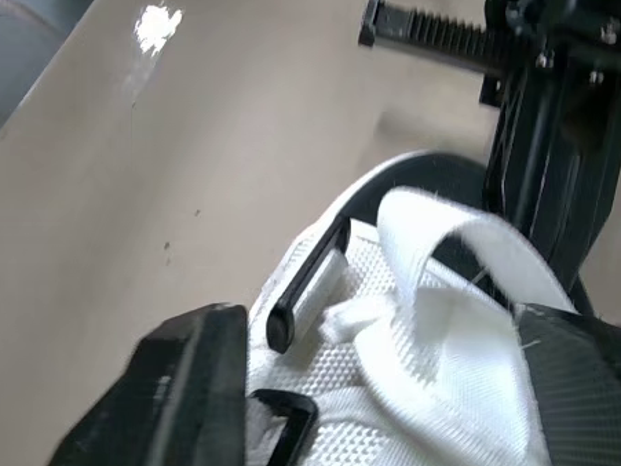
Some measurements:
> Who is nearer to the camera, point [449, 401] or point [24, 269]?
point [449, 401]
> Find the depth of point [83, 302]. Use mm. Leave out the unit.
142
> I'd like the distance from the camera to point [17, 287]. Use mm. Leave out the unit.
141
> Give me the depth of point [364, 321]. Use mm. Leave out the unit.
111
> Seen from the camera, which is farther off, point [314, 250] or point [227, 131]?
point [227, 131]
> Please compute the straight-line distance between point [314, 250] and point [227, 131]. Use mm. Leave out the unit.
56
